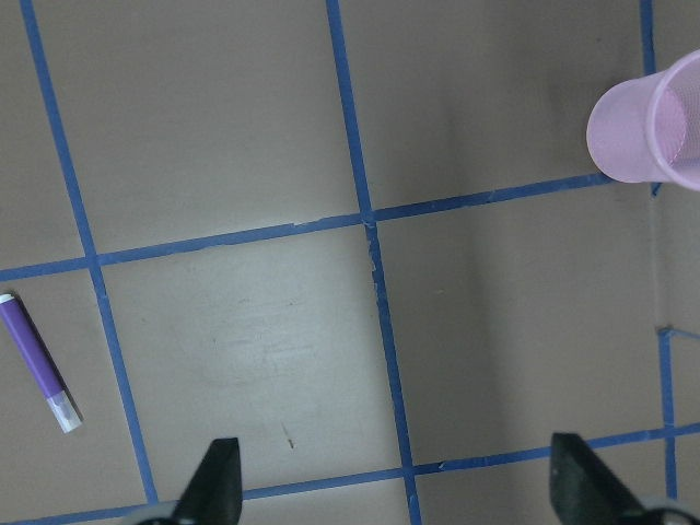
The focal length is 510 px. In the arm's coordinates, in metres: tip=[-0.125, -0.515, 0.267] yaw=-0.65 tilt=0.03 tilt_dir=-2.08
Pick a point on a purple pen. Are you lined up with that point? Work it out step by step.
Purple pen: at (18, 325)
Going straight down, the gripper lands at: (368, 284)
Error right in the image ≈ -0.302 m
Error up in the image ≈ -0.029 m
Image right, in the arm's axes = (cos(yaw), sin(yaw)) = (cos(-0.65), sin(-0.65)) = (0.796, -0.605)
Image up, in the arm's axes = (-sin(yaw), cos(yaw)) = (0.605, 0.796)
Move = error right · image right + error up · image up = -0.302 · (0.796, -0.605) + (-0.029) · (0.605, 0.796) = (-0.258, 0.160) m
Goal = tip + move = (-0.125, -0.515) + (-0.258, 0.160) = (-0.383, -0.355) m
Length of the move = √((-0.258)² + 0.160²) = 0.304 m
Lined up (within 0.02 m)? 0.304 ≥ 0.02, so no
